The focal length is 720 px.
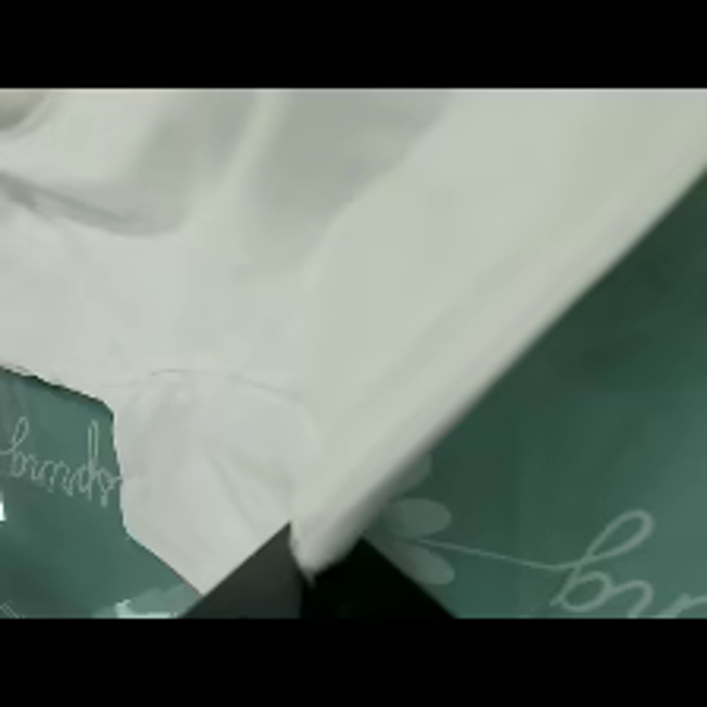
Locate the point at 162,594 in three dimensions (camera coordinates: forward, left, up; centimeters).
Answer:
(35.7, 7.1, -9.9)

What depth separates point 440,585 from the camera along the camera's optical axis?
0.24 m

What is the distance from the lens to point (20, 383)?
38.9 centimetres

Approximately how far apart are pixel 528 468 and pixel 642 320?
55 millimetres

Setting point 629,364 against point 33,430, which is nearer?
point 629,364

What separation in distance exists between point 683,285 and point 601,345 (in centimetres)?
2.5

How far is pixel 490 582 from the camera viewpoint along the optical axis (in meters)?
0.23

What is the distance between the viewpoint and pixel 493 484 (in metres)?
0.23

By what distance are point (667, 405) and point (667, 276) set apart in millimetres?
34

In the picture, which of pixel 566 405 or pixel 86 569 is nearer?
pixel 566 405

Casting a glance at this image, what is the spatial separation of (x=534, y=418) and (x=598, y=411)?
0.060 ft

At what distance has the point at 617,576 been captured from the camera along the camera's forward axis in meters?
0.21

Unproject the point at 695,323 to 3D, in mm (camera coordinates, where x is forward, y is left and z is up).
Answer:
(180, -96, 17)

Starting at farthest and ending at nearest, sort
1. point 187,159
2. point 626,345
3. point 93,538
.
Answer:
point 93,538, point 187,159, point 626,345

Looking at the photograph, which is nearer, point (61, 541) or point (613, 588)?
point (613, 588)

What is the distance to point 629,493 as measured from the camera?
0.658 feet

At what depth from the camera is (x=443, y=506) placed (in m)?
0.24

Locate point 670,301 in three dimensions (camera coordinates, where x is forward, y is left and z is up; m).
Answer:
(0.182, -0.091, 0.023)

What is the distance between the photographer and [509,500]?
0.735ft

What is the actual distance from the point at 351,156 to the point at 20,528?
1.028 ft

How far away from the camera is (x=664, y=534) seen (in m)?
0.20

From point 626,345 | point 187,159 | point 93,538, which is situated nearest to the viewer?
point 626,345

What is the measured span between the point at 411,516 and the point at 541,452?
2.07 inches
